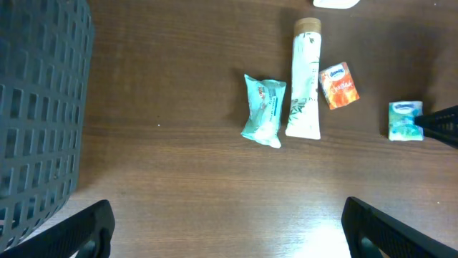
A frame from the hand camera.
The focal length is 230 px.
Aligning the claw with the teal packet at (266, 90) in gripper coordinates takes 6.1 cm right and 4.1 cm down.
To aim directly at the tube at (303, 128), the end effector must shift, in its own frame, down.
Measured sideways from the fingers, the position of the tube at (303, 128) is 12.6 cm right.
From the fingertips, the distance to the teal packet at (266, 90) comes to 31.6 cm.
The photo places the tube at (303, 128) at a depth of 40.1 cm.
